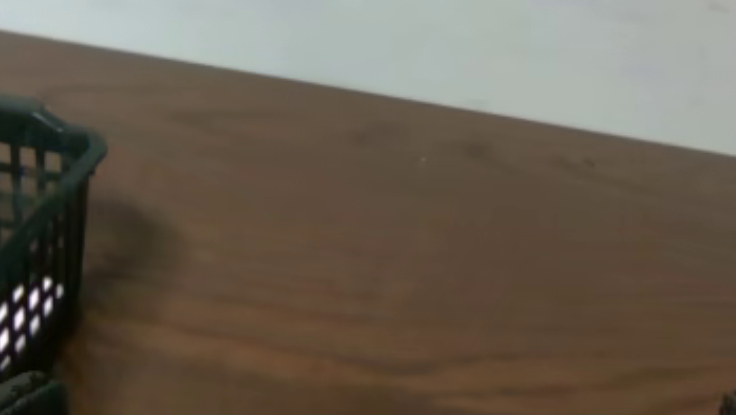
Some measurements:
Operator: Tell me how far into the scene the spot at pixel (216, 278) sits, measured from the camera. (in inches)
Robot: 14.9 in
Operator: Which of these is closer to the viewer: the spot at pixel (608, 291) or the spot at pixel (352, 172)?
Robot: The spot at pixel (608, 291)
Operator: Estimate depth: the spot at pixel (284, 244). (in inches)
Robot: 16.2 in
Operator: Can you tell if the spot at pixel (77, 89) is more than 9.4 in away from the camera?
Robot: Yes
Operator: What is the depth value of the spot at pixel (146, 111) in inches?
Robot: 20.6 in
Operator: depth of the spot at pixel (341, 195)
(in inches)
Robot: 18.4 in
